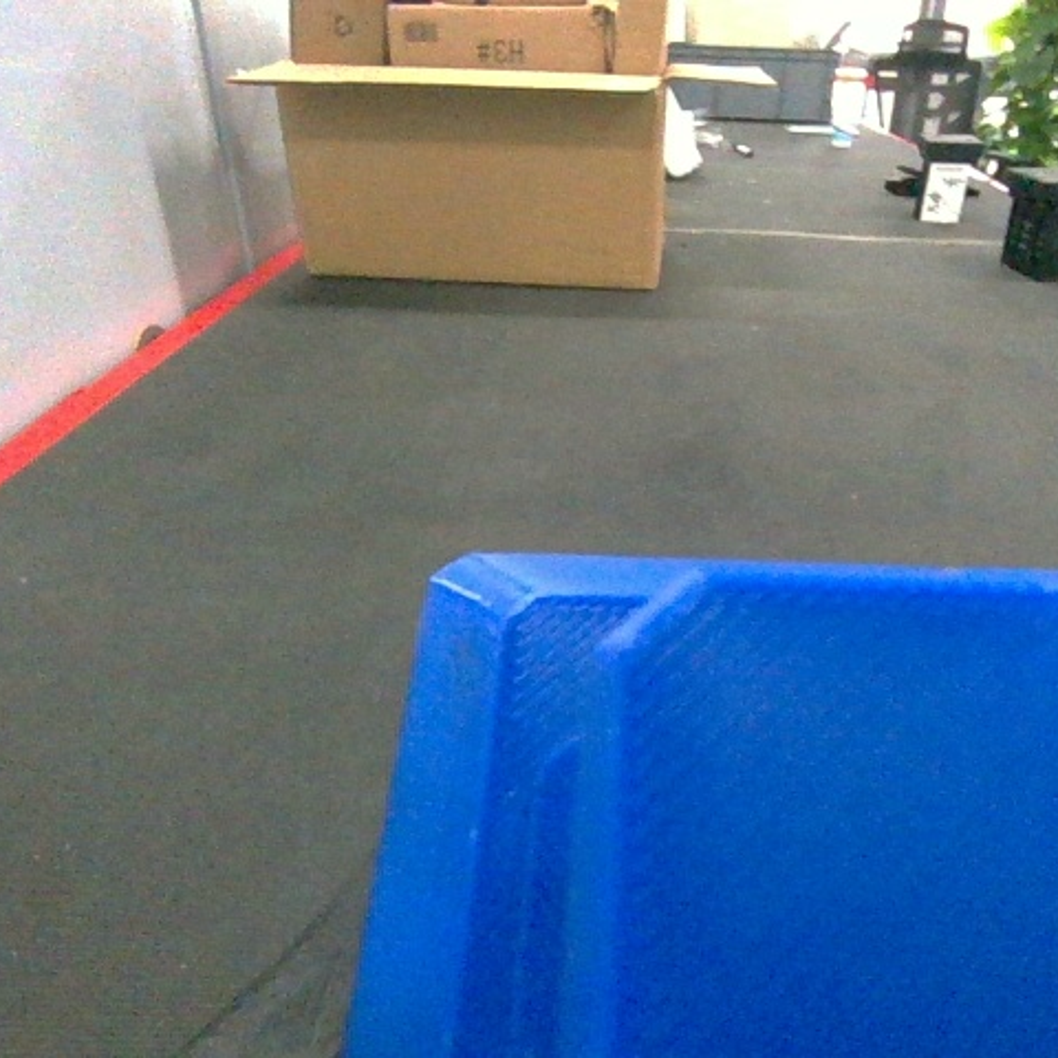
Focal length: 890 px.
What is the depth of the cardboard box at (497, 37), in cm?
104.9
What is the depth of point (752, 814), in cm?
7.4
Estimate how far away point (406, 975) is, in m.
0.07
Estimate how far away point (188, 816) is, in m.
0.41
